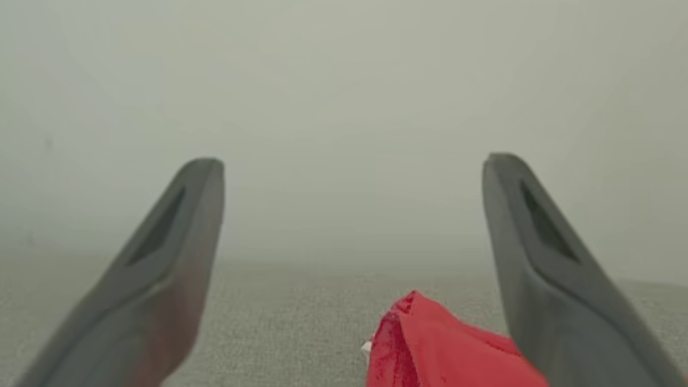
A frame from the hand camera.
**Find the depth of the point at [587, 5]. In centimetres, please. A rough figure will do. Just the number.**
43

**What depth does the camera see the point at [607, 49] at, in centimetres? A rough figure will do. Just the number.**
45

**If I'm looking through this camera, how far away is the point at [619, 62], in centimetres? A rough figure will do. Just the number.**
46

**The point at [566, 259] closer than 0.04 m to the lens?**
Nope.

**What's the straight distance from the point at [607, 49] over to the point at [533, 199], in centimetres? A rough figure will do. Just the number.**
40

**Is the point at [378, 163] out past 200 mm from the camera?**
Yep.

